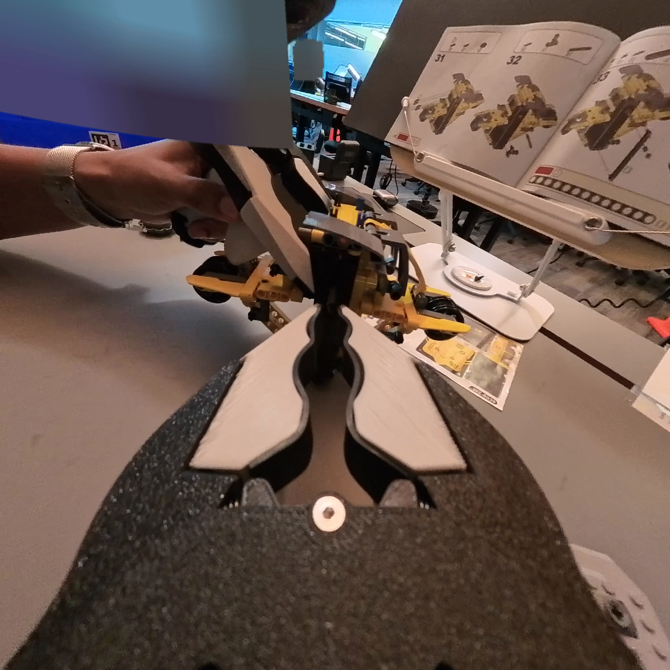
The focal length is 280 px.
Ranking the spot at <591, 434> and the spot at <64, 237> by depth, the farther comes out as the spot at <64, 237>.
Comparing the spot at <582, 570> and the spot at <389, 463>, the more distant object is the spot at <582, 570>.
The distance from the camera to the spot at <581, 208> is 9.6in.
The range from the camera to the spot at <287, 218> is 6.7in.
The spot at <540, 80> is at a depth of 10.3in.
Between the spot at <582, 570> and the spot at <591, 434>, the distance is 6.3in.
